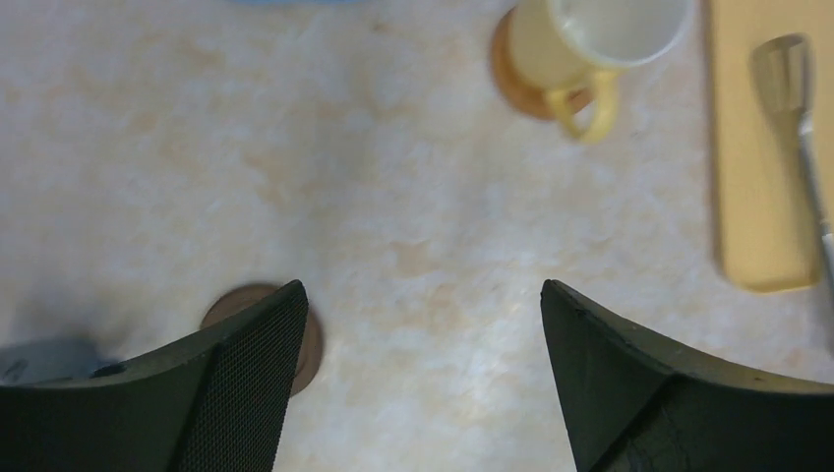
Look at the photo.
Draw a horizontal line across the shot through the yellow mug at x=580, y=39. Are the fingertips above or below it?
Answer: Below
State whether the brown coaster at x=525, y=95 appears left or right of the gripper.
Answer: right
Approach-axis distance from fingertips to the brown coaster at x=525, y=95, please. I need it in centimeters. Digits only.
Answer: 20.2
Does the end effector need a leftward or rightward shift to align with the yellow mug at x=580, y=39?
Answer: right
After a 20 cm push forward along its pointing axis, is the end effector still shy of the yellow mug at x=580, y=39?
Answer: No
